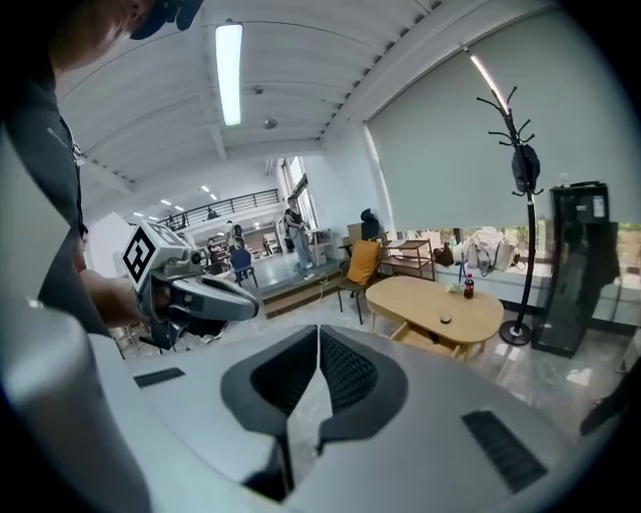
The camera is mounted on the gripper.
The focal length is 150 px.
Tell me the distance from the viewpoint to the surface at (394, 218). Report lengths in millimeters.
2193 mm.
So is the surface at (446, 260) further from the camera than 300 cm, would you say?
No.
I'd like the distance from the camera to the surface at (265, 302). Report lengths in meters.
2.307 m.
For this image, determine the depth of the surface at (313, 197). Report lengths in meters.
4.074 m.
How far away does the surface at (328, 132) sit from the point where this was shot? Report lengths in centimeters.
247.8 cm.
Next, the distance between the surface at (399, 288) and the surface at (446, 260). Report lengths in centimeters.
78.5 cm.
